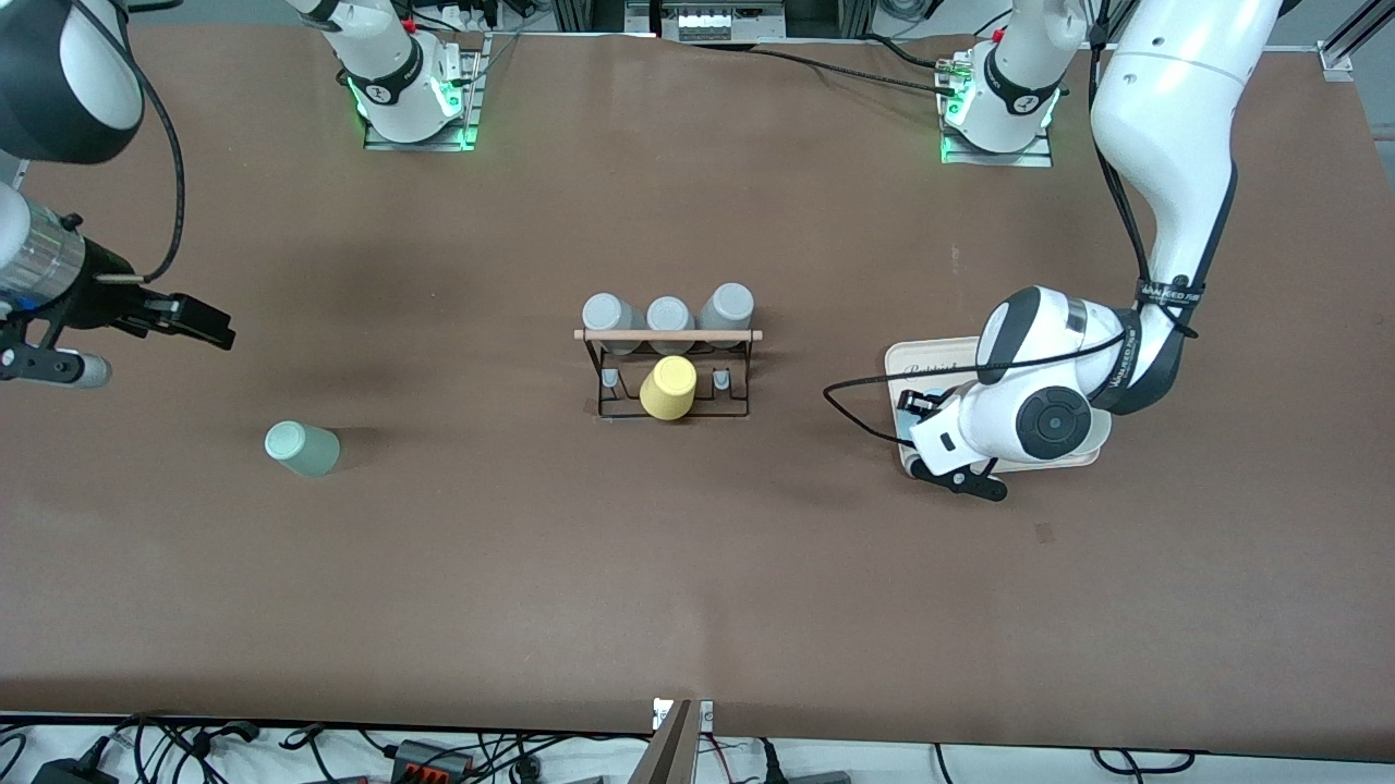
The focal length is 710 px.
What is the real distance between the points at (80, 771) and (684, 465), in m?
0.902
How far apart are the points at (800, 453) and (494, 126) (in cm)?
80.1
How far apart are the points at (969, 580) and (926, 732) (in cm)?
21.5
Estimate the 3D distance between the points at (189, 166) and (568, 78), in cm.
68.6
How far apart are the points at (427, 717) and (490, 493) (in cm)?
31.2
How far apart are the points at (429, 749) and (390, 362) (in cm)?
57.5
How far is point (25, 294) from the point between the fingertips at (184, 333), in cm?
20.4
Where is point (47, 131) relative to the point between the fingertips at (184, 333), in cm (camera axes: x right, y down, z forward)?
10.5, -11.2, -27.2
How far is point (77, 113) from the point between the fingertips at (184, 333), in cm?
31.9
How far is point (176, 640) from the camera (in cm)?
99.7
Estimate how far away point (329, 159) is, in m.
1.266
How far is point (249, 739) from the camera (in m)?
0.959
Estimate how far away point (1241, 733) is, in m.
0.961
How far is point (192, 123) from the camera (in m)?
1.280
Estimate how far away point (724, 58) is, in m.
1.314
